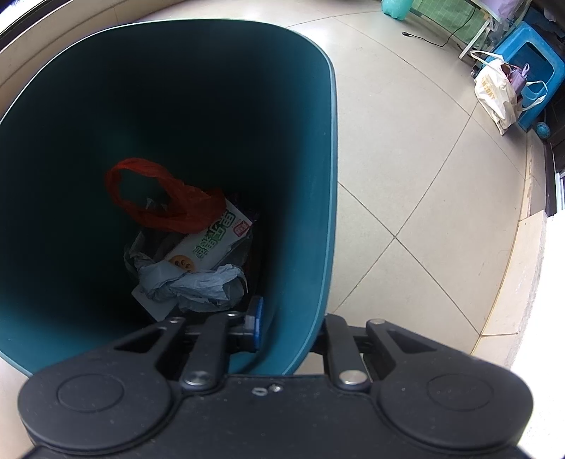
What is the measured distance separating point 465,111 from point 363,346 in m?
0.97

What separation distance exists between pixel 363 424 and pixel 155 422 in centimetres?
4.0

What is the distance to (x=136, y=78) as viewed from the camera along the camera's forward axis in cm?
14.3

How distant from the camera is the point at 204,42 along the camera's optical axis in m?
0.13

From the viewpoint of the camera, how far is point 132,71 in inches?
5.38

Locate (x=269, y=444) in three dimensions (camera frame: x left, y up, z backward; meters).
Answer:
(0.003, -0.035, -0.036)

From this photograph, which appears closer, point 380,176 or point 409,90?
point 380,176

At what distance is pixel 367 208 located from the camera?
18.69 inches

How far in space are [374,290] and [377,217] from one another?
0.14 meters

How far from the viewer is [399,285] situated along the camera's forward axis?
44.1cm

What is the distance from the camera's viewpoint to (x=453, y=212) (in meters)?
0.51

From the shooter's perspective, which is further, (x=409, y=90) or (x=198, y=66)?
(x=409, y=90)

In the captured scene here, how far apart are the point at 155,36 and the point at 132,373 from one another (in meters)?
0.19

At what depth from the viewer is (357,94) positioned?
574 millimetres

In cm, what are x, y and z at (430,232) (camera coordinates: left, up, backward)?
(-29.7, 2.1, -48.5)

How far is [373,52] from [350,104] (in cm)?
34.9

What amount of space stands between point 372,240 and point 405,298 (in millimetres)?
124

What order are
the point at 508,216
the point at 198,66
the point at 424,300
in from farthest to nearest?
1. the point at 508,216
2. the point at 424,300
3. the point at 198,66

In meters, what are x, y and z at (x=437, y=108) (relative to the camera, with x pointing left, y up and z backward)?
(-0.458, 0.410, -0.628)

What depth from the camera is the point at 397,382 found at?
5.1 centimetres

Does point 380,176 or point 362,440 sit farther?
point 380,176

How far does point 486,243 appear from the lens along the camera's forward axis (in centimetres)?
50.9

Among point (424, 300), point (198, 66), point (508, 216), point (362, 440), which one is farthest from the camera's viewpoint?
point (508, 216)
